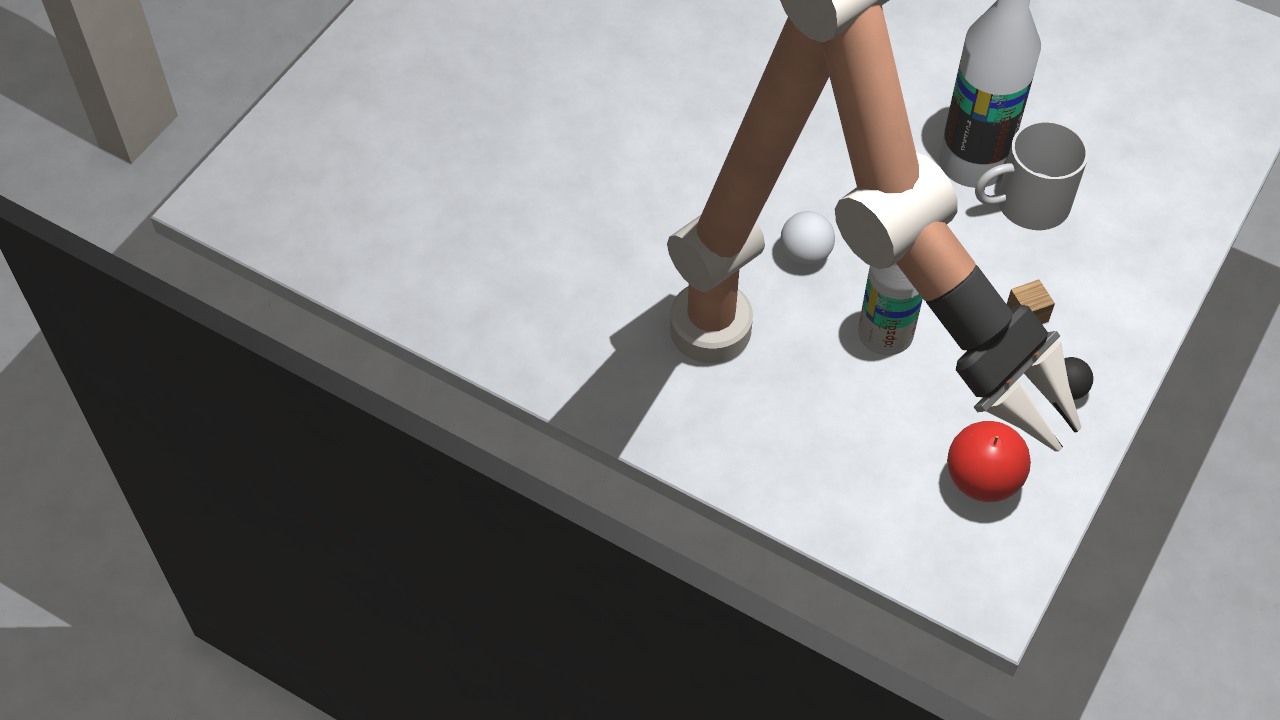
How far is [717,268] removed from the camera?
1.660 metres

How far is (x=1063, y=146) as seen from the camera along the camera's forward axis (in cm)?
187.5

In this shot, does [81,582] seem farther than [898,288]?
Yes

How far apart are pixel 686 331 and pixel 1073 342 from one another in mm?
398

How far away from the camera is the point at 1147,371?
5.872ft

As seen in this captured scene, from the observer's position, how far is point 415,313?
1.827m

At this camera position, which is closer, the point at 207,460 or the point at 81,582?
the point at 207,460

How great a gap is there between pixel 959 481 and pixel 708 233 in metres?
0.335

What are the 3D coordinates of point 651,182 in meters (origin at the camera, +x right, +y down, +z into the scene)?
(0.012, -0.193, 1.922)

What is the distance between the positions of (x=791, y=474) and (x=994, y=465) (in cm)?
19.7

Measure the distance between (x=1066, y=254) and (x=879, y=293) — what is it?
267mm

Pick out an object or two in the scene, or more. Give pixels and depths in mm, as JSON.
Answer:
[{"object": "ball", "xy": [807, 238], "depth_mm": 1817}, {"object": "cube", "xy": [1033, 298], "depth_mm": 1799}]

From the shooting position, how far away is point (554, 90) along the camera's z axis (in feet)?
6.541

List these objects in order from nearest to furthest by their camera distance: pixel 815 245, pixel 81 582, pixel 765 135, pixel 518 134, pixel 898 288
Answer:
pixel 765 135
pixel 898 288
pixel 815 245
pixel 518 134
pixel 81 582

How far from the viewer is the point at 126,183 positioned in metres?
2.904

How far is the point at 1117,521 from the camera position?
256.6cm

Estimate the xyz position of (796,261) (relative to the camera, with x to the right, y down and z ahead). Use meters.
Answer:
(0.162, -0.102, 1.838)

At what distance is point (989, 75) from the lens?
177.3cm
